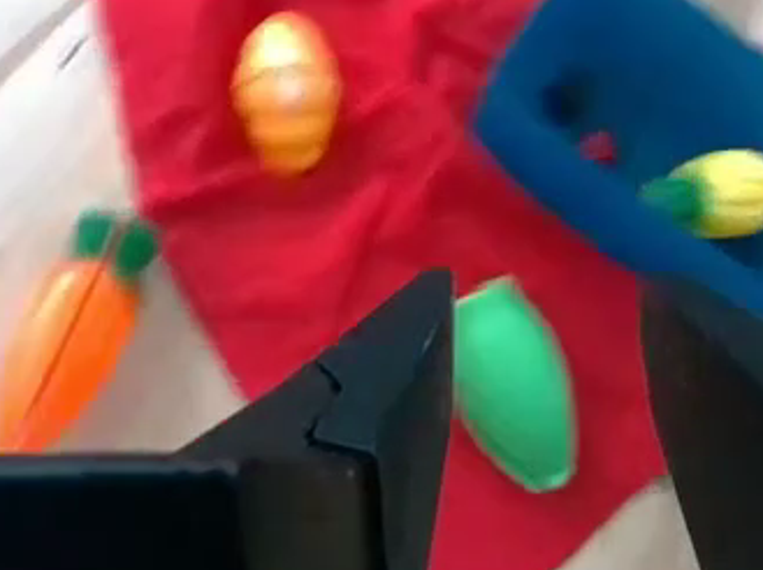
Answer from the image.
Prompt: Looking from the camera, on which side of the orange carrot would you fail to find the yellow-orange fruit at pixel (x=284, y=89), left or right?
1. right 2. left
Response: 2.

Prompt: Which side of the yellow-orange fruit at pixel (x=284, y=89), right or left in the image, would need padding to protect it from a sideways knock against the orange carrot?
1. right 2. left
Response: 2.

